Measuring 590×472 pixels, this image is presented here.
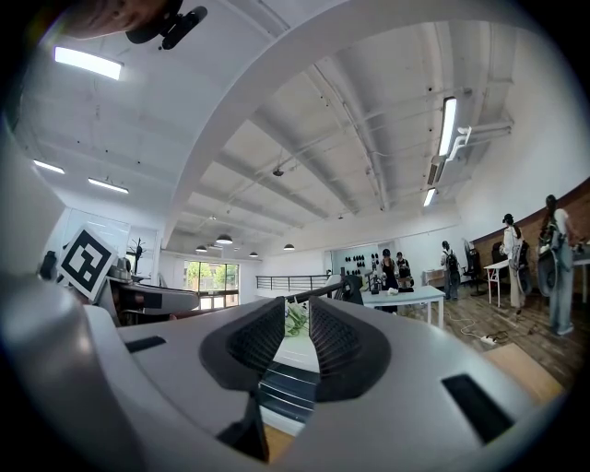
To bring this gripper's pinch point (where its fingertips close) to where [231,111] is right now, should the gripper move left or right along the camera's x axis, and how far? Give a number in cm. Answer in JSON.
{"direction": "left", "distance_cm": 42.7}

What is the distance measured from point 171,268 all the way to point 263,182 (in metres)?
6.653

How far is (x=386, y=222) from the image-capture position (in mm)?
5159

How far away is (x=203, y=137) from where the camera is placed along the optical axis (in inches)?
32.69

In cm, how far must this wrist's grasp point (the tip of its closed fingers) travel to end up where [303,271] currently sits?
714.7

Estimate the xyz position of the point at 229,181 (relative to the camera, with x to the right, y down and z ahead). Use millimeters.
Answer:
(-2044, -1458, 3724)

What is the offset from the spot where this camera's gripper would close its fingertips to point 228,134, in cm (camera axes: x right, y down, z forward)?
(-51.8, -77.5, 74.5)

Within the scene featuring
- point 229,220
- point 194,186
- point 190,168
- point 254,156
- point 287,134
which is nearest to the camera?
point 190,168

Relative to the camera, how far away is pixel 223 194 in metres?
4.327

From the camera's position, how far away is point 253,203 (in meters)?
5.206

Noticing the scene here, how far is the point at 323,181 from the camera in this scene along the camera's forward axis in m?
3.660

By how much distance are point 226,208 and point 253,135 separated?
3468 mm

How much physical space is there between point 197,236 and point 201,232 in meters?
0.363

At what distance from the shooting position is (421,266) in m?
4.177

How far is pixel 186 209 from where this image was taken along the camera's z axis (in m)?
4.441

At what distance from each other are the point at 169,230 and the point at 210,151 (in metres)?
3.256

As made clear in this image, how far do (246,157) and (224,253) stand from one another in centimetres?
509.9

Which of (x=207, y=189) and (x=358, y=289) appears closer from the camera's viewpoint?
(x=358, y=289)

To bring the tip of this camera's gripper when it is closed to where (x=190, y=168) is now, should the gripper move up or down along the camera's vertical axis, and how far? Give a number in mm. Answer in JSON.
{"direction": "up", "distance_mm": 669}

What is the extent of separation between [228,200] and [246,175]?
1565mm

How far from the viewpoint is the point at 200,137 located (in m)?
0.824

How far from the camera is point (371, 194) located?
461.5cm

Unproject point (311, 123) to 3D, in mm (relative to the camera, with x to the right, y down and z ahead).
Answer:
(233, -1948, 2141)

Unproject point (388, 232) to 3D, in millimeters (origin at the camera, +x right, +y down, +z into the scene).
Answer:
(3674, 97, 5064)

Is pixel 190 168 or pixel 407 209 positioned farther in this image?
pixel 407 209

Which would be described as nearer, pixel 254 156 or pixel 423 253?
pixel 254 156

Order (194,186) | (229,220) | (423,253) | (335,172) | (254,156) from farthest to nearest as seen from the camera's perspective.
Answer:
(229,220), (423,253), (335,172), (254,156), (194,186)
